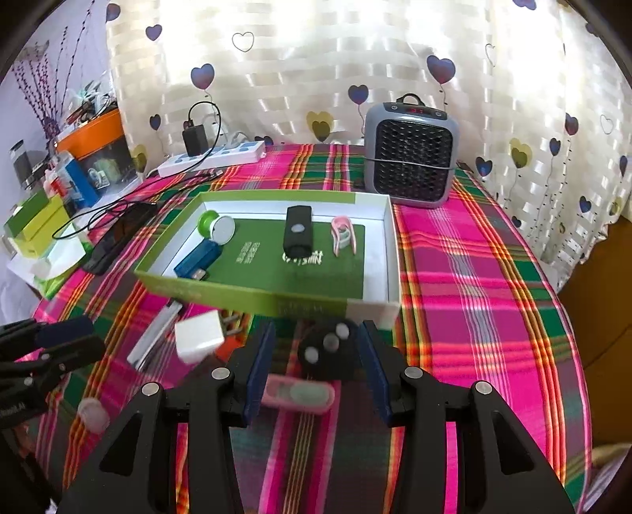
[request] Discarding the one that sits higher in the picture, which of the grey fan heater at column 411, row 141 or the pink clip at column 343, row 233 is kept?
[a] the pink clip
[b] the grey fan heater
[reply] [a]
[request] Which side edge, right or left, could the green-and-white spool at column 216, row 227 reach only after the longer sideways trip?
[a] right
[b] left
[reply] [a]
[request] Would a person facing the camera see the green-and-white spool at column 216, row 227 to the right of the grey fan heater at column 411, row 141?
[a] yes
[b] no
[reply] [a]
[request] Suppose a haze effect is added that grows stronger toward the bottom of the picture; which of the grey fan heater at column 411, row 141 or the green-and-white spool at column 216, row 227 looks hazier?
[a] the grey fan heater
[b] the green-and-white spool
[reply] [b]
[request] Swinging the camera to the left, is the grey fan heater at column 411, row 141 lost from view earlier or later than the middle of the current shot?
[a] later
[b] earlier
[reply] [b]
